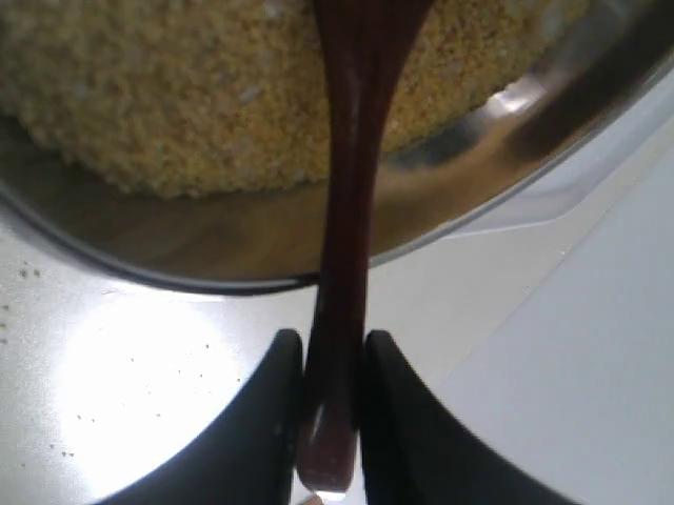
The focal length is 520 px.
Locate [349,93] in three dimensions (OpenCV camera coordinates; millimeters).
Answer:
(2, -24, 91)

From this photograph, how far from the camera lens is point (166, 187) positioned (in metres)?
0.083

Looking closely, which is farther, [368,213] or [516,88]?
[516,88]

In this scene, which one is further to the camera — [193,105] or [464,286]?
[464,286]

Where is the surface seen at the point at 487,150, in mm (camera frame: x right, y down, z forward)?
(38, -20, 131)

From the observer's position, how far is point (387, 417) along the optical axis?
83 millimetres

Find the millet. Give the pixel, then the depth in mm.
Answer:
(158,95), 73 mm

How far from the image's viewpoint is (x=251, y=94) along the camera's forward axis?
86 mm

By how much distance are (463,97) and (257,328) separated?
19.7 cm

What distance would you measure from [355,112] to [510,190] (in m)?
0.057

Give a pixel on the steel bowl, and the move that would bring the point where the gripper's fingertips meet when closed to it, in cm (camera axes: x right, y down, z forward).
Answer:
(210,246), offset (-2.0, -2.9, -3.5)

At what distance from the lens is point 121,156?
2.91 inches

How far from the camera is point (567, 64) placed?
4.80 inches

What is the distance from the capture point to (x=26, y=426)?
229mm

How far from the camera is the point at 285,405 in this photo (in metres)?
0.084

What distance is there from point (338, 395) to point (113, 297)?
0.388 ft

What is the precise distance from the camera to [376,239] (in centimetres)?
12.0

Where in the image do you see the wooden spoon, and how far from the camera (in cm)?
(352,190), 9.5 cm

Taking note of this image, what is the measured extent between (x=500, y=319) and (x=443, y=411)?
61.8 cm

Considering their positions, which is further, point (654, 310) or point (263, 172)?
point (654, 310)
